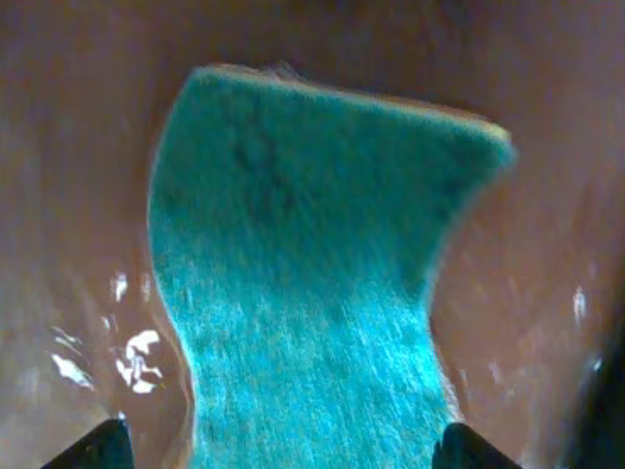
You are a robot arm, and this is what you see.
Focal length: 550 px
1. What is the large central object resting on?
A shiny brown surface
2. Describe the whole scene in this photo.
A teal, sponge-like pad with curved sides lies on a glossy brown surface that has bright reflections on it. Two dark gripper tips show at the bottom, one on each side of the pad. The picture is a blurry close-up, and the lower right edge is dark.
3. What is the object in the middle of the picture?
A teal sponge or scrubbing pad
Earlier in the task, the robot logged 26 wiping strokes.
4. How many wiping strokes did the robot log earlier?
The robot logged 26 wiping strokes.
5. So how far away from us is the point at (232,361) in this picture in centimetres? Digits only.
13.9
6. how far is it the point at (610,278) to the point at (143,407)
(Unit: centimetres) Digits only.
12.6
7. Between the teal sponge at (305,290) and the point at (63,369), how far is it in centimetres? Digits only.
6.6
